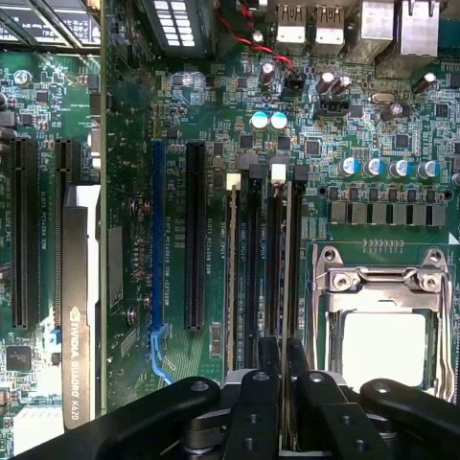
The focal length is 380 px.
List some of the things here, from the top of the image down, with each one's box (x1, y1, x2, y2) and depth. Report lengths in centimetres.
cylindrical capacitor: [259, 61, 275, 85]; 17.5 cm
cylindrical capacitor: [315, 72, 334, 94]; 17.6 cm
cylindrical capacitor: [411, 73, 436, 94]; 18.1 cm
cylindrical capacitor: [332, 76, 352, 95]; 17.7 cm
cylindrical capacitor: [380, 103, 403, 122]; 18.0 cm
cylindrical capacitor: [250, 111, 268, 131]; 18.0 cm
black expansion slot: [10, 138, 40, 329]; 17.5 cm
black expansion slot: [54, 139, 82, 327]; 17.4 cm
black expansion slot: [185, 142, 207, 331]; 17.9 cm
cylindrical capacitor: [337, 157, 359, 177]; 18.3 cm
cylindrical capacitor: [362, 158, 384, 177]; 18.4 cm
cylindrical capacitor: [389, 160, 409, 178]; 18.5 cm
cylindrical capacitor: [417, 160, 439, 179]; 18.5 cm

